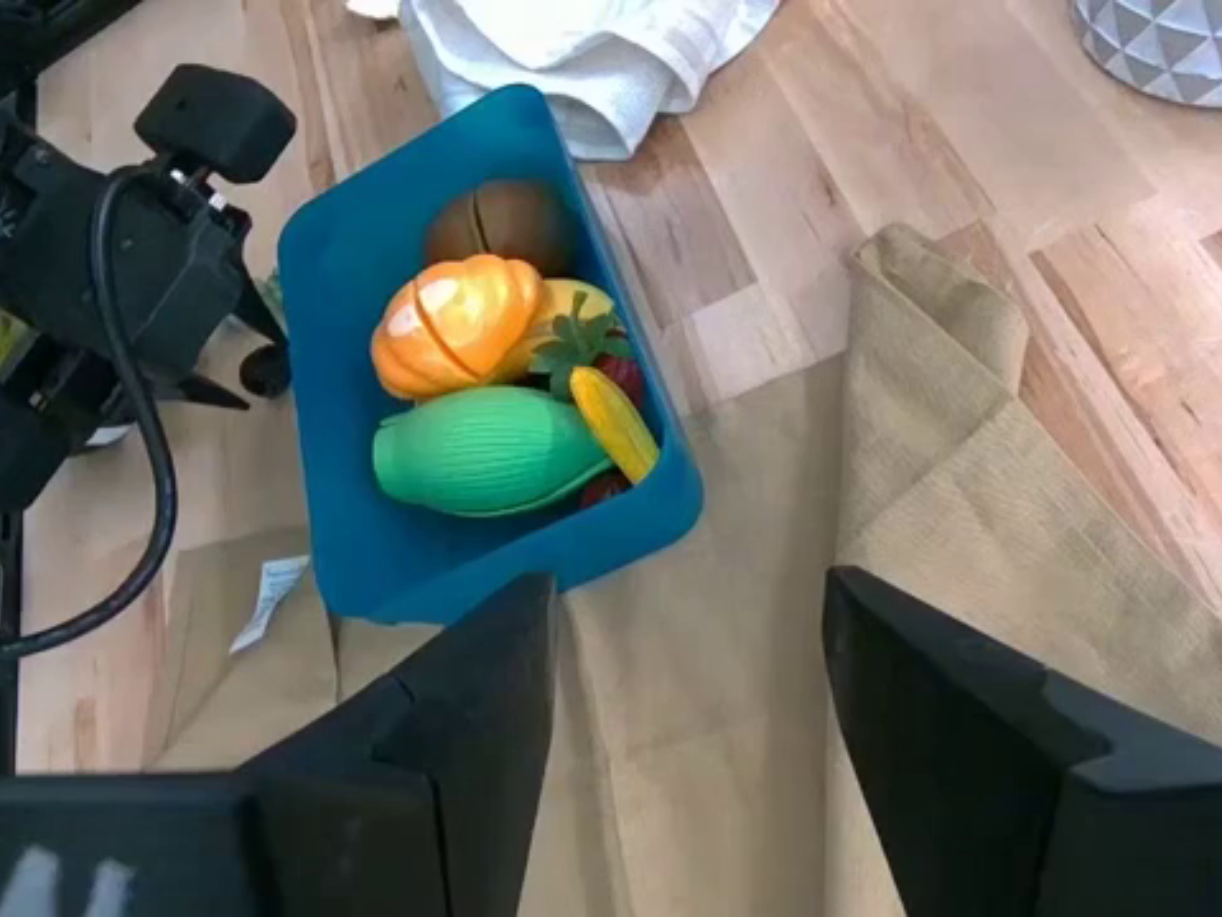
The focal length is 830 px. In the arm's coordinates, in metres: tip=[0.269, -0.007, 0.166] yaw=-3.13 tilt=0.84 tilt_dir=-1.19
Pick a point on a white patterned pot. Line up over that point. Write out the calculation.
White patterned pot: pixel (1207, 52)
Spot straight below the gripper: (867, 726)
Offset right in the picture ~ 0.132 m
Offset up in the picture ~ 0.196 m
Picture right, in the arm's axes = (cos(yaw), sin(yaw)) = (cos(-3.13), sin(-3.13)) = (-1.000, -0.012)
Picture up, in the arm's axes = (-sin(yaw), cos(yaw)) = (0.012, -1.000)
Move = offset right * picture right + offset up * picture up = 0.132 * (-1.000, -0.012) + 0.196 * (0.012, -1.000) = (-0.130, -0.198) m
Target = tip + move = (0.269, -0.007) + (-0.130, -0.198) = (0.139, -0.205) m
Distance to move = sqrt((-0.130)**2 + (-0.198)**2) = 0.237 m
Lined up already (within 0.02 m)? 0.237 >= 0.02, so no
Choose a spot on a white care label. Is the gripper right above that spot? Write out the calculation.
White care label: pixel (281, 571)
Spot straight below the gripper: (867, 726)
Offset right in the picture ~ -0.238 m
Offset up in the picture ~ 0.072 m
Picture right, in the arm's axes = (cos(yaw), sin(yaw)) = (cos(-3.13), sin(-3.13)) = (-1.000, -0.012)
Picture up, in the arm's axes = (-sin(yaw), cos(yaw)) = (0.012, -1.000)
Move = offset right * picture right + offset up * picture up = -0.238 * (-1.000, -0.012) + 0.072 * (0.012, -1.000) = (0.239, -0.069) m
Target = tip + move = (0.269, -0.007) + (0.239, -0.069) = (0.508, -0.076) m
Distance to move = sqrt(0.239**2 + (-0.069)**2) = 0.249 m
Lined up (within 0.02 m)? 0.249 >= 0.02, so no
